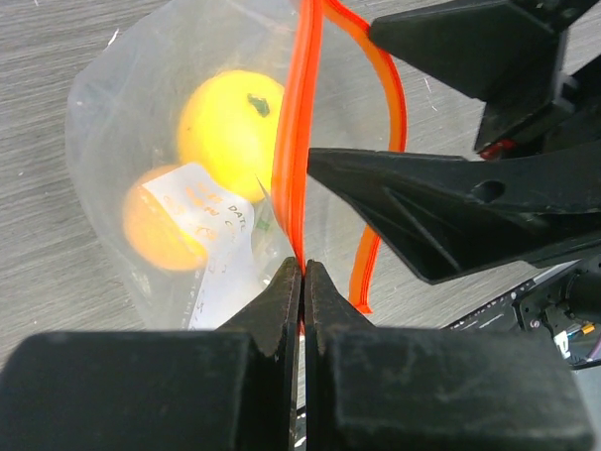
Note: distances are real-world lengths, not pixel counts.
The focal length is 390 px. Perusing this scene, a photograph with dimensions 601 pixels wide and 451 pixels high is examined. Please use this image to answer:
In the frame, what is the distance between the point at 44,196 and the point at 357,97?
29.4 cm

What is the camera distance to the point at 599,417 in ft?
1.77

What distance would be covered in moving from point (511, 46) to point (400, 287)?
283 millimetres

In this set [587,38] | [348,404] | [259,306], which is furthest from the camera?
[587,38]

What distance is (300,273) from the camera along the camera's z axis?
12.8cm

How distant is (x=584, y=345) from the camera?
0.52 meters

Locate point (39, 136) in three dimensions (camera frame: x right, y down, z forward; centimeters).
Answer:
(-20.4, -7.0, 30.3)

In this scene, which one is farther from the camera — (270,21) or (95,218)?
(270,21)

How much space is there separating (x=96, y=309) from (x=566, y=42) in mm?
360

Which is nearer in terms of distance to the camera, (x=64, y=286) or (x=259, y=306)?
(x=259, y=306)

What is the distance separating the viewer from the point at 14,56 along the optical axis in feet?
0.97

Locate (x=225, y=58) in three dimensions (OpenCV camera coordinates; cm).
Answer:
(-6.6, -14.6, 34.0)

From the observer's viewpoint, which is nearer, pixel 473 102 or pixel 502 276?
pixel 473 102

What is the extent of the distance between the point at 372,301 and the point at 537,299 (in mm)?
232

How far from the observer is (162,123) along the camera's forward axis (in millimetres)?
328

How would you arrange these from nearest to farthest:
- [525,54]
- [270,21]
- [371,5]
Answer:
[525,54], [270,21], [371,5]

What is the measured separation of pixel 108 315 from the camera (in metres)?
0.33

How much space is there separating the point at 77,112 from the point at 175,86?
0.08 meters

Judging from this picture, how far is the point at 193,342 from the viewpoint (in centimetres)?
3.4

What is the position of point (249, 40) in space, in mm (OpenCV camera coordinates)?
(-45, -165, 344)

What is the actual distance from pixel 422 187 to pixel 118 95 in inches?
11.12

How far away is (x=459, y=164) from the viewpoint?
131 mm

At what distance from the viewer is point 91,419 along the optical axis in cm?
3.1
